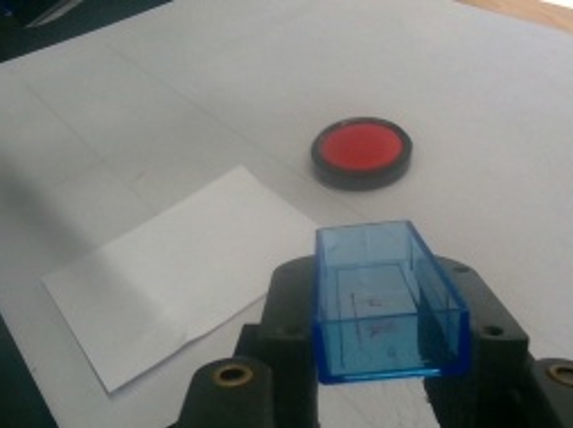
the paper near column 152, row 291 measured length (metres) ... 0.146
farther item, the paper near column 152, row 291 vs the blue translucent plastic stamp ... paper
